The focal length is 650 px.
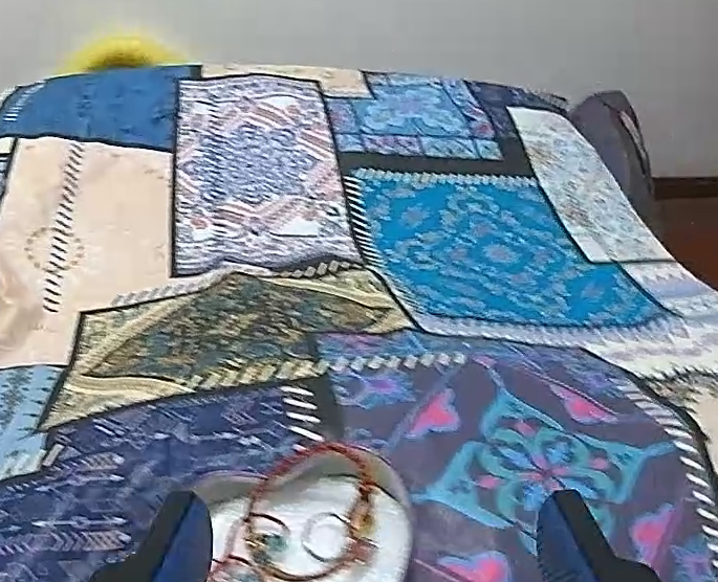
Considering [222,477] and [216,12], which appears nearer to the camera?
[222,477]

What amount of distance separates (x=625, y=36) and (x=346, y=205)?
4.333 feet

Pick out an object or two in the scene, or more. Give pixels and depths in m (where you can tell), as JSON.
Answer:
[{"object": "patchwork bedspread", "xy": [479, 251], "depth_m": 0.610}, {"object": "beaded chain", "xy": [311, 515]}]

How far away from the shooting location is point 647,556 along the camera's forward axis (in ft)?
0.898

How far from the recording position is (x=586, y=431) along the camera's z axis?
13.08 inches

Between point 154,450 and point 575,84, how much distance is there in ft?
5.292

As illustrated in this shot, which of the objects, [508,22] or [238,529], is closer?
[238,529]

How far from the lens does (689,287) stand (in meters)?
0.590

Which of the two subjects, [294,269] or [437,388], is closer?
[437,388]

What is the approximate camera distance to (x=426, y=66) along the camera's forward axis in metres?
1.490

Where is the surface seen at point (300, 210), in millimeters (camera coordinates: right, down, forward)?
(-57, -78, 619)

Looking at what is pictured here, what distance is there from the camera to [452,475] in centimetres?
29.4

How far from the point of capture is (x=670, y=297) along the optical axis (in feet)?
1.863

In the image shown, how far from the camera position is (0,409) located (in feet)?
1.140

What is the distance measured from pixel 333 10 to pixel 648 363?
1188 millimetres

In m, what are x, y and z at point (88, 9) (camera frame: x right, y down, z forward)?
(-0.579, -0.612, 1.206)

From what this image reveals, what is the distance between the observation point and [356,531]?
9.82 inches

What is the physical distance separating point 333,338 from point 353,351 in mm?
19
